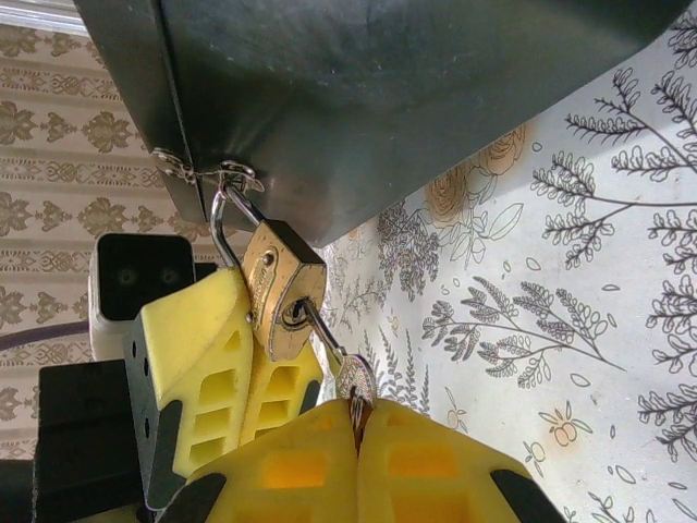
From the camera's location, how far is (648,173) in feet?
0.319

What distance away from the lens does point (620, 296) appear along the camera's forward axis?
10.4 centimetres

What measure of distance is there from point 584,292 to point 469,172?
7.3 cm

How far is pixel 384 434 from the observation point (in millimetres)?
74

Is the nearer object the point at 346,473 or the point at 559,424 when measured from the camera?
the point at 346,473

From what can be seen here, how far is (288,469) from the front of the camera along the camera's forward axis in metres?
0.072

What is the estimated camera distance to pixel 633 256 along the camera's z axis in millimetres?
100

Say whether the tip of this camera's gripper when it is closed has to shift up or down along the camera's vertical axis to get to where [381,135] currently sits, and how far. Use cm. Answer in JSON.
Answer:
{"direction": "up", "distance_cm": 6.9}

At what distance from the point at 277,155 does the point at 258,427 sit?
85 millimetres

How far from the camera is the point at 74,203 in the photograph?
0.666m

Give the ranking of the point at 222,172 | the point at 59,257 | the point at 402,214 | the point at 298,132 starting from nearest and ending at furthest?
the point at 298,132 → the point at 222,172 → the point at 402,214 → the point at 59,257

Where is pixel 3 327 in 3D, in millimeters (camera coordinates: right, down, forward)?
(-520, 99, 628)

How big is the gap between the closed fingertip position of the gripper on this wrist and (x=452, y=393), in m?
0.099

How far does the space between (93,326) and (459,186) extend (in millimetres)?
171

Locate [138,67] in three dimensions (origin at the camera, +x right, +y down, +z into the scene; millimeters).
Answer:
(-47, -43, 93)

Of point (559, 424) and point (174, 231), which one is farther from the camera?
point (174, 231)

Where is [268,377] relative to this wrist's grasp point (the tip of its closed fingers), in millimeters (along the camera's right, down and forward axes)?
(-26, -1, 34)

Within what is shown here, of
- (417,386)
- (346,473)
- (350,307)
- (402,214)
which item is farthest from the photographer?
(350,307)

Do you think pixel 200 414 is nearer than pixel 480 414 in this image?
Yes

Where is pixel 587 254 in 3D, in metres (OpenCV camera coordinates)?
(0.063, -0.002, 0.113)

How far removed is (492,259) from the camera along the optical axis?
15.5 centimetres

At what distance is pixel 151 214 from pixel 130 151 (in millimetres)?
108

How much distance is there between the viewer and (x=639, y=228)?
99 millimetres

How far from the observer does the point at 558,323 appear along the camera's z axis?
0.123 metres

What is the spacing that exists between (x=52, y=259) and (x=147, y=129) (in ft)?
2.195

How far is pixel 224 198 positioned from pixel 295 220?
1.99 inches

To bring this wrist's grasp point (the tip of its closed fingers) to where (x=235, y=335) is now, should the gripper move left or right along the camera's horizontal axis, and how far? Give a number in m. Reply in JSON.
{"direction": "left", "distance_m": 0.033}
